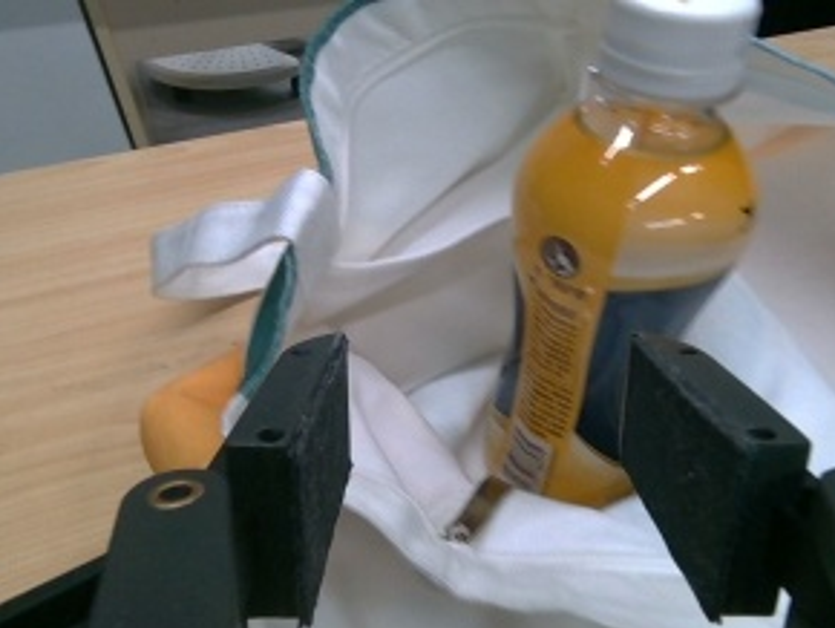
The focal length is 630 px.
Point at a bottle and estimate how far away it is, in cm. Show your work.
Pixel: (632, 194)
Endpoints: (518, 236), (735, 260)
Size in pixels = √((735 − 518)² + (260 − 236)²) = 218 px
Physical size ≈ 5.2 cm
Depth = focal length × physical size ÷ size in pixels = 630 × 5.2 ÷ 218 = 15.0 cm
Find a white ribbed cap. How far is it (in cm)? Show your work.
Pixel: (675, 41)
Endpoints: (600, 51), (741, 51)
Size in pixels = 741 − 600 = 141 px
Physical size ≈ 2.7 cm
Depth = focal length × physical size ÷ size in pixels = 630 × 2.7 ÷ 141 = 12.1 cm
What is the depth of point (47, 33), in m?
1.123
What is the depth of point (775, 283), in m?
0.257
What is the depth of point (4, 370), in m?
0.277
